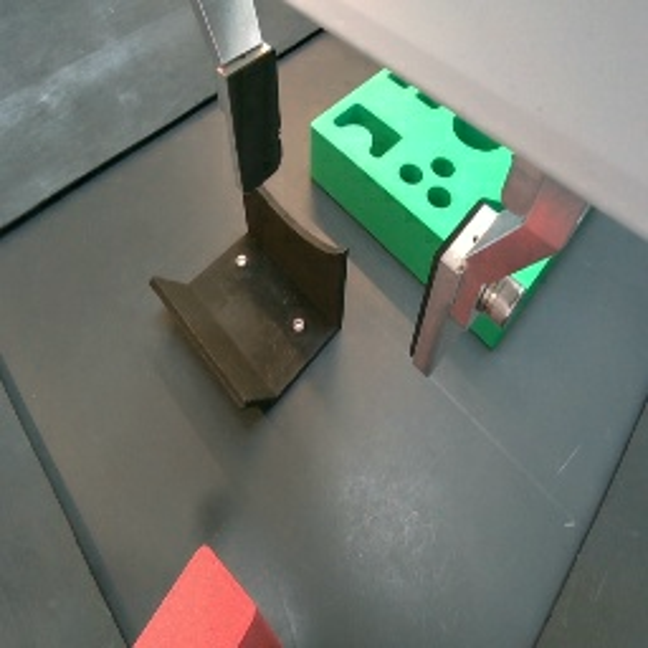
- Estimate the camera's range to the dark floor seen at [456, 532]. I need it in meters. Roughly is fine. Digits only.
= 0.27
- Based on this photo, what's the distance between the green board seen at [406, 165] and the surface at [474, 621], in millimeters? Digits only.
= 278
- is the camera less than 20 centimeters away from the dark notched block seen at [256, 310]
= No.
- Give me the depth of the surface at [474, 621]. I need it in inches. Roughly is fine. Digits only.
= 10
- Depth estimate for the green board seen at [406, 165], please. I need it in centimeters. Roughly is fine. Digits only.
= 37
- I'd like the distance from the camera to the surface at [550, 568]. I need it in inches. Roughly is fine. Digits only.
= 10
